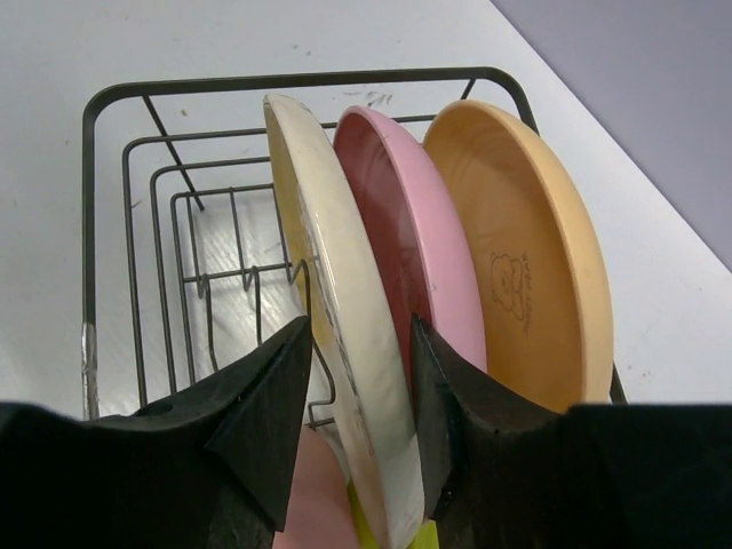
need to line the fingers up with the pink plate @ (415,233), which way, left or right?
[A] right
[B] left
A
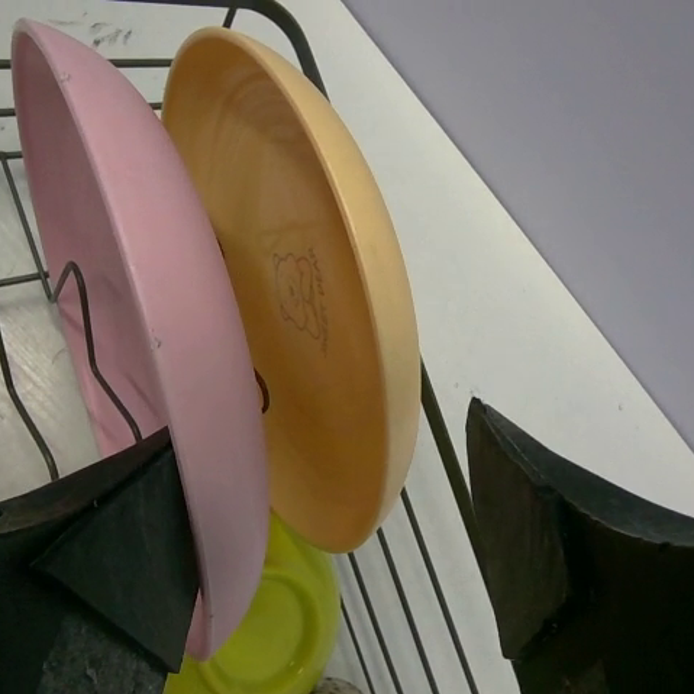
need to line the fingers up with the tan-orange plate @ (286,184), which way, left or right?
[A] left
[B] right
A
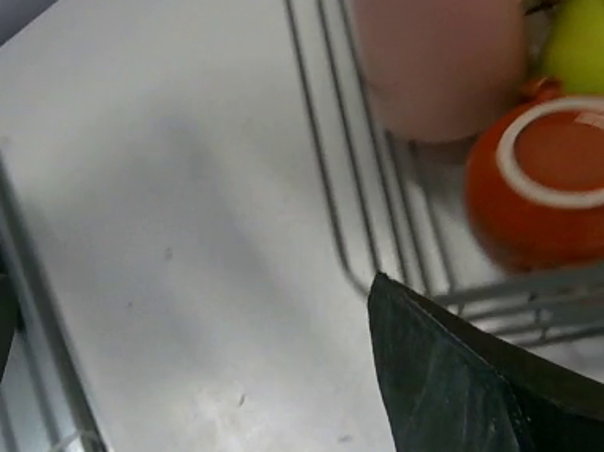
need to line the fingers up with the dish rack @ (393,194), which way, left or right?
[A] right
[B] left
A
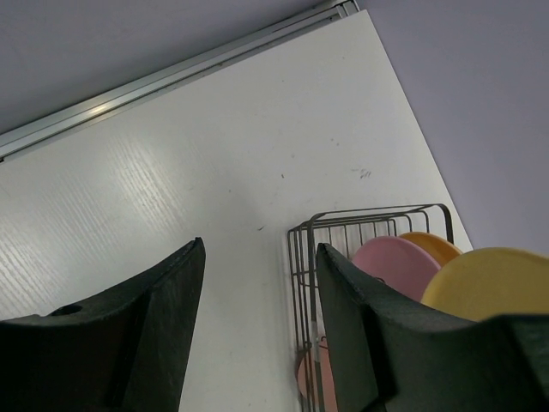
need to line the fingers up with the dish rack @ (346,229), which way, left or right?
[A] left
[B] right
B
